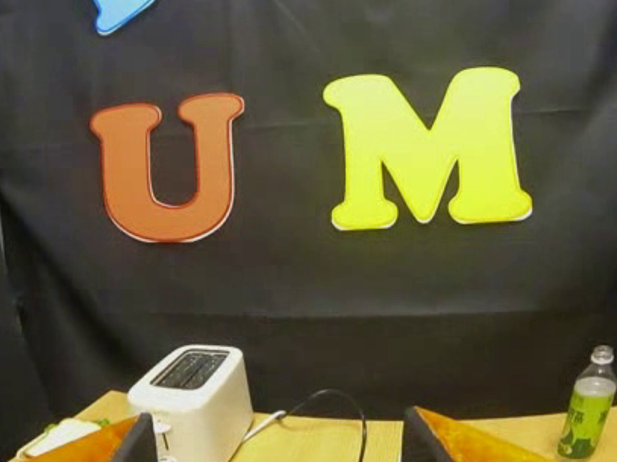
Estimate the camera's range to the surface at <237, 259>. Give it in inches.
Roughly 32.5 inches from the viewpoint.
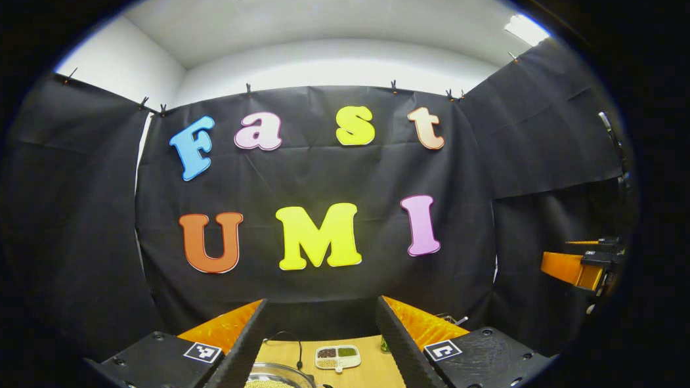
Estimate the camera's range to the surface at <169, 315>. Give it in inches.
Roughly 21.8 inches from the viewpoint.
